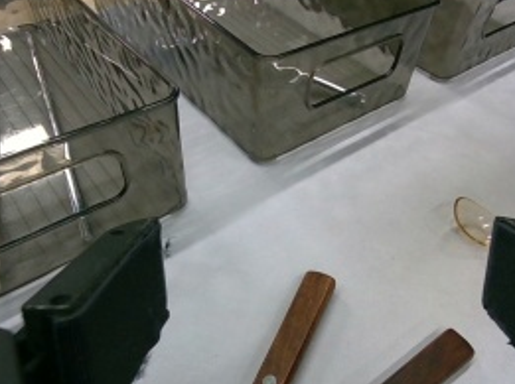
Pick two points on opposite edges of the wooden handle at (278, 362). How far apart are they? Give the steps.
Physical span: about 1.4 cm
Endpoints: (267, 357), (295, 370)
Apparent span = sqrt((295 - 267)^2 + (370 - 357)^2) = 31 px
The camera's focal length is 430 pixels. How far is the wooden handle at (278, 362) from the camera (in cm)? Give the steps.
Distance = focal length * physical span / apparent span = 430 * 1.4 / 31 = 19.4 cm
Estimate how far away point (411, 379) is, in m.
0.185
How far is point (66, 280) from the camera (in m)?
0.070
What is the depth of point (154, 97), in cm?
21.8
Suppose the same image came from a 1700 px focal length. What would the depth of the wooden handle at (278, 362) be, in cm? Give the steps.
Distance = focal length * physical span / apparent span = 1700 * 1.4 / 31 = 76.8 cm
